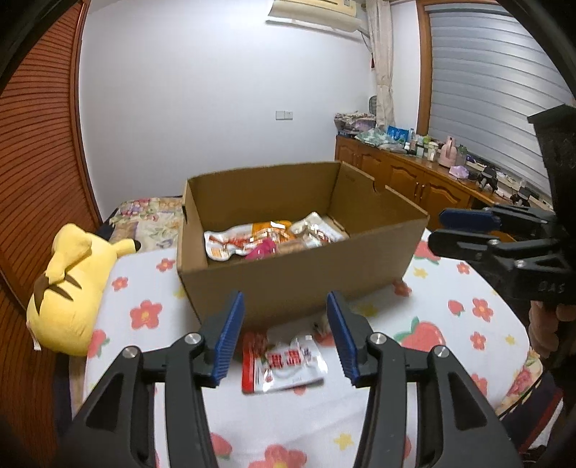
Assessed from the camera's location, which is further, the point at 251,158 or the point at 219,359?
the point at 251,158

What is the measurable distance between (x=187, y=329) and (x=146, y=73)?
6.770ft

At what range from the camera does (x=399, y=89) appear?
5.103 feet

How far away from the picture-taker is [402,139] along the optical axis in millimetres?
1632

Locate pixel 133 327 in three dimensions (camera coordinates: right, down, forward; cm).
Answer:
(-21.1, 12.2, 23.3)

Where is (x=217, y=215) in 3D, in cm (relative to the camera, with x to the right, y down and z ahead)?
(-12.7, -4.2, 39.2)

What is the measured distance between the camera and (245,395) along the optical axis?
0.18 m

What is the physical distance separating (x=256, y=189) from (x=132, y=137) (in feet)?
6.09

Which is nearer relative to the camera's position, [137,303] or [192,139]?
[137,303]

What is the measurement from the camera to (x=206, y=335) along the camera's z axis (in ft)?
0.25

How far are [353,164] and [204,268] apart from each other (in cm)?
210.0

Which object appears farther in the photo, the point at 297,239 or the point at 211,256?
the point at 297,239

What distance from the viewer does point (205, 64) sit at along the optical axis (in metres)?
1.34

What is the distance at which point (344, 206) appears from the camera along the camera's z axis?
42.8 centimetres

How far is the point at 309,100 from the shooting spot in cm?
183.8

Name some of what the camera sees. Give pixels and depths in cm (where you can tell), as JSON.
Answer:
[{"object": "snack packet", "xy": [284, 364], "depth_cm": 20.8}, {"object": "plush toy", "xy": [68, 284]}, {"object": "cardboard box", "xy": [288, 284], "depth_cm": 21.4}]

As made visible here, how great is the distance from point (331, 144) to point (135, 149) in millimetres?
1951

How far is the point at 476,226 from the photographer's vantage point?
132 mm
